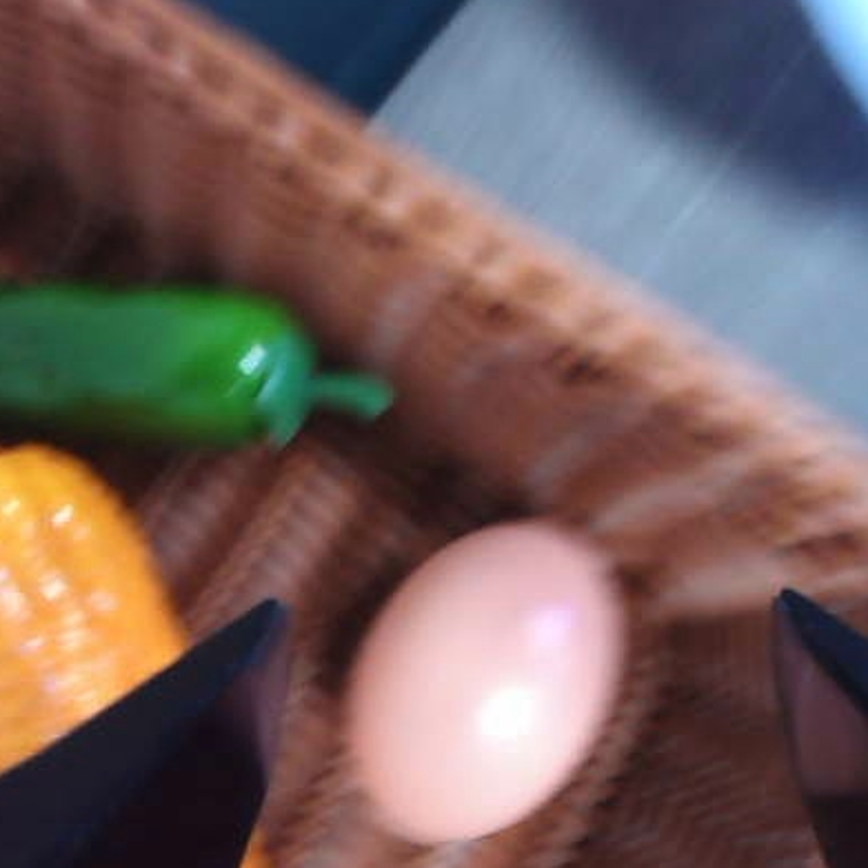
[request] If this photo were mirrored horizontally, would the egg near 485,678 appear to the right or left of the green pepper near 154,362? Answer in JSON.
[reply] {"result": "left"}
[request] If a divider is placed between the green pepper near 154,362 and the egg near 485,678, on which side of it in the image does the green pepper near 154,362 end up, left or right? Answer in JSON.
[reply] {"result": "left"}
